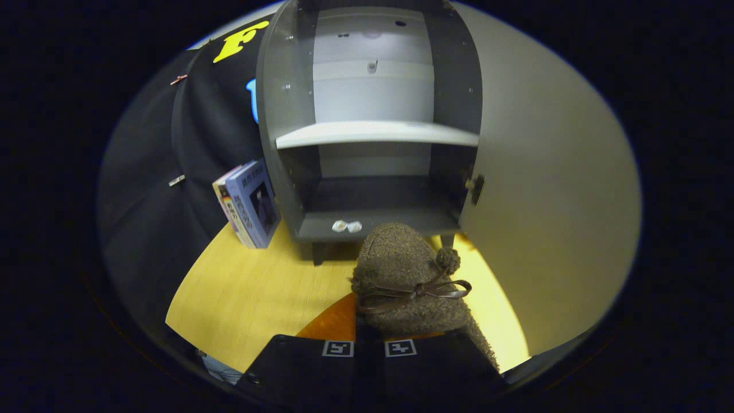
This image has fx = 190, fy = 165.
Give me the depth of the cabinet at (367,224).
35.9 centimetres
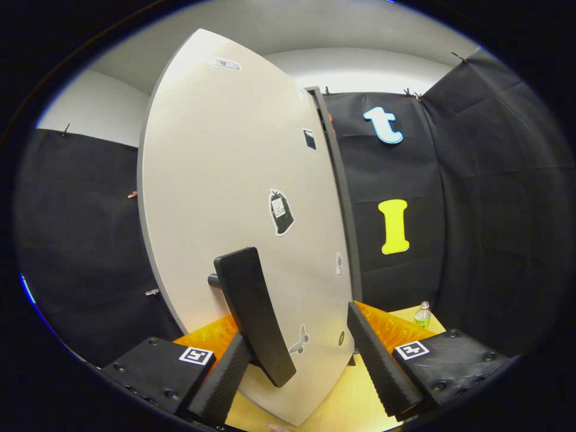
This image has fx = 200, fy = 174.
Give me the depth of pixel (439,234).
75.9 centimetres
